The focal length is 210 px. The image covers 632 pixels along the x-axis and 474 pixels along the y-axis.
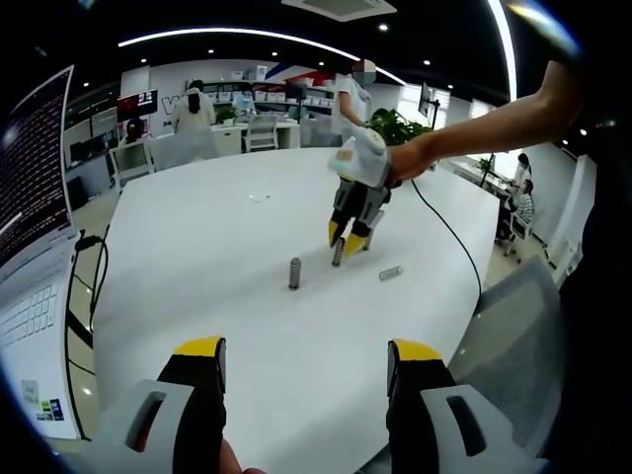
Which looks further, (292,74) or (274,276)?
(292,74)

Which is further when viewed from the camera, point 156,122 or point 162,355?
point 156,122

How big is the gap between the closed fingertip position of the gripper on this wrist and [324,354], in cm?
14.6

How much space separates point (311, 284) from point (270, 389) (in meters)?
0.179

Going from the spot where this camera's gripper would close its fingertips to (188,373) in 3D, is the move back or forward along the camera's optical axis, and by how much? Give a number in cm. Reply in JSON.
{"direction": "back", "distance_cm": 5.0}

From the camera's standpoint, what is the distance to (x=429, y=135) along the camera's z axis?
0.252 metres

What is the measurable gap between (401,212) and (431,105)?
2.121m

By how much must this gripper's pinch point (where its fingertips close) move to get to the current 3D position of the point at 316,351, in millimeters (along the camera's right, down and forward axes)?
(3, 74, 126)

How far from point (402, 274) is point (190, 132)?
4.333 feet

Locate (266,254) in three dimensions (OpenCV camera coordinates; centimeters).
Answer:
(-8.5, 1.4, 38.3)

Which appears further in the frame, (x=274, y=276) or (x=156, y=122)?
(x=156, y=122)

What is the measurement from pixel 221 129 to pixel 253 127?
0.477m

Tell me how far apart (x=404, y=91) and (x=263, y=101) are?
4.182 metres

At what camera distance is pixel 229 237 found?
411mm

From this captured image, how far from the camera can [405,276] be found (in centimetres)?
36.8

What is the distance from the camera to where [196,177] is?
700 mm

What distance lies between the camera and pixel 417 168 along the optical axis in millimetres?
273

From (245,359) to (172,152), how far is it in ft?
3.913

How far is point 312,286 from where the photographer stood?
33.1 centimetres

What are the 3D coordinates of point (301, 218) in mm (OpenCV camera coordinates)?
(-24, -67, 500)

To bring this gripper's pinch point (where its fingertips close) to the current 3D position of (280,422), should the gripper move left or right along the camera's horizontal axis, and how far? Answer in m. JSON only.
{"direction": "left", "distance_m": 0.036}

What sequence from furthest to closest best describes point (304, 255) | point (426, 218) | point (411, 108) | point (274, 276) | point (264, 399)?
point (411, 108), point (426, 218), point (304, 255), point (274, 276), point (264, 399)

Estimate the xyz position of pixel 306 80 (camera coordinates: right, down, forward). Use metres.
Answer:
(-0.143, -4.848, 4.685)

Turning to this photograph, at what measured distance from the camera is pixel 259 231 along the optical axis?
44.0cm

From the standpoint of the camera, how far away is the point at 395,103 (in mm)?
4772

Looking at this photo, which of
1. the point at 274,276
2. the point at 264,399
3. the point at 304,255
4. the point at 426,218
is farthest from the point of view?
the point at 426,218

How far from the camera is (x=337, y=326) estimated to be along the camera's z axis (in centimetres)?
27.4
